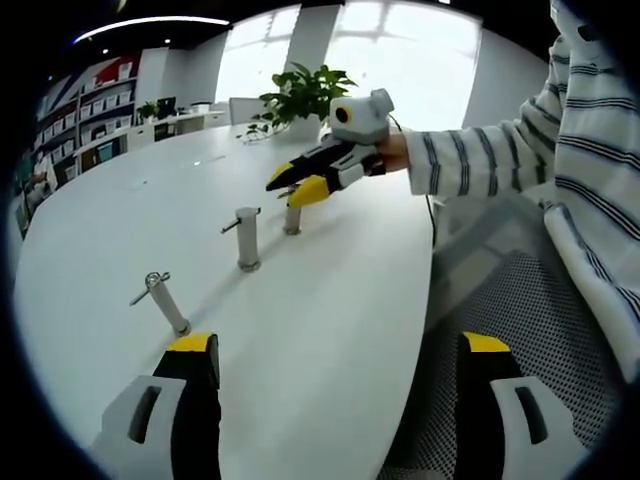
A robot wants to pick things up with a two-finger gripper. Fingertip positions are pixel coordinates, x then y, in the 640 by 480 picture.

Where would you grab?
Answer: [[214, 250], [268, 235]]

